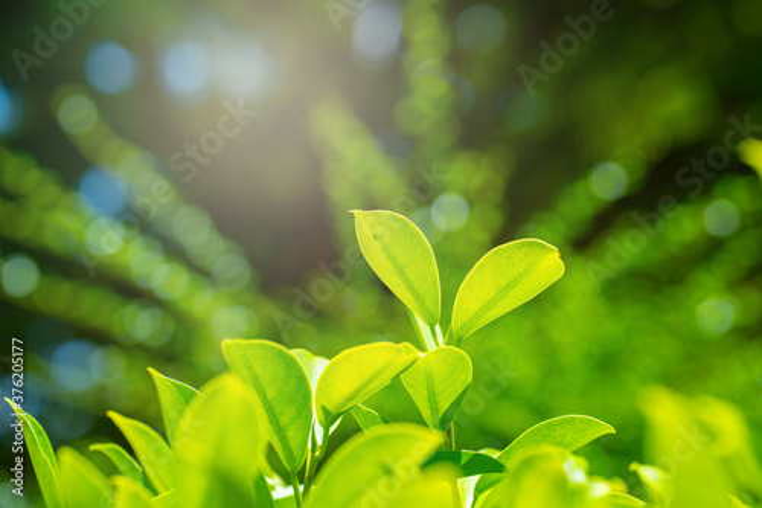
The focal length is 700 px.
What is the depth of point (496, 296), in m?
0.24
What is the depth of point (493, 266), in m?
0.24
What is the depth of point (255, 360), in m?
0.20
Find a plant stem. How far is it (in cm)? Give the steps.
Position in the image: (316, 461)
Endpoints: (305, 496), (329, 426)
Size in the image = √((329 - 305)² + (496 - 426)²) = 74 px
Actual size ≈ 2.4 cm
Depth = focal length × actual size / size in the image = 700 × 2.4 / 74 = 22.7 cm
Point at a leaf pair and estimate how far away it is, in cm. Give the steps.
Position in the image: (477, 287)
Endpoints: (363, 254), (541, 290)
Size in the image = √((541 - 363)² + (290 - 254)²) = 182 px
Actual size ≈ 6.3 cm
Depth = focal length × actual size / size in the image = 700 × 6.3 / 182 = 24.2 cm
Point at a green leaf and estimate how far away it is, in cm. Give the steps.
Position in the image: (547, 437)
Endpoints: (474, 488), (599, 420)
Size in the image = √((599 - 474)² + (488 - 420)²) = 142 px
Actual size ≈ 5.0 cm
Depth = focal length × actual size / size in the image = 700 × 5.0 / 142 = 24.6 cm
